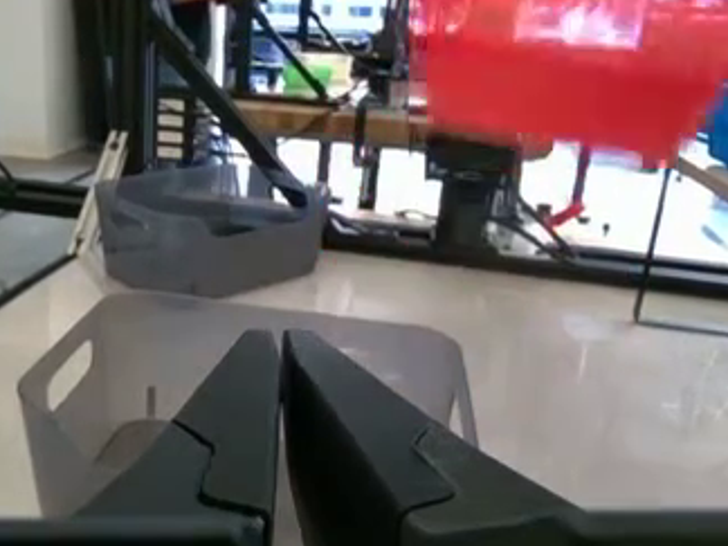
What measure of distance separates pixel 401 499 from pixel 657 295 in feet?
2.384

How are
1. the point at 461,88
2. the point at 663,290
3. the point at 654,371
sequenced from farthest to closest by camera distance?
the point at 663,290 → the point at 654,371 → the point at 461,88

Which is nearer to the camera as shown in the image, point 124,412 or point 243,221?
point 124,412

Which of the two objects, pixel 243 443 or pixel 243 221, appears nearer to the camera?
pixel 243 443

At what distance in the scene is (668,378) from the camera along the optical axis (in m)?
0.579

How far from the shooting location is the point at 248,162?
81.3 centimetres

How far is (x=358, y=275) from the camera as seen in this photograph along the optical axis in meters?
0.707

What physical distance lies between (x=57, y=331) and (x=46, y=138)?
343.3 centimetres

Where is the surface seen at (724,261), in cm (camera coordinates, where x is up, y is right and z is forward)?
(1.2, 35.2, 80.9)

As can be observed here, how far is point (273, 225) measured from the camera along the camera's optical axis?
2.369ft

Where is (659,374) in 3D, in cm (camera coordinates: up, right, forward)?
(-7.3, 21.0, 58.5)

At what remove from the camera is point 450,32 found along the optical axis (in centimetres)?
30.9

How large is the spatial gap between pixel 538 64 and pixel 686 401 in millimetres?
331

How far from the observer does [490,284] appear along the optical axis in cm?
72.2

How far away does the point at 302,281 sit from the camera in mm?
682

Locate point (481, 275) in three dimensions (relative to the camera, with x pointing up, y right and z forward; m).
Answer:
(-0.002, 0.108, 0.739)

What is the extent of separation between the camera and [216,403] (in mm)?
78

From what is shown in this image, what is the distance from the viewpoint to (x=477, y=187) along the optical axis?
2.485ft

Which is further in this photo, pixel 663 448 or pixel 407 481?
pixel 663 448

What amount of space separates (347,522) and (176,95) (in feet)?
2.602

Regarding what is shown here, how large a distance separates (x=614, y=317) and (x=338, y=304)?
0.776 feet

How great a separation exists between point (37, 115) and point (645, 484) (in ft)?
12.154

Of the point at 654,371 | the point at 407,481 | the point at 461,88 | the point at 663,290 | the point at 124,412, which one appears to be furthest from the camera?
the point at 663,290
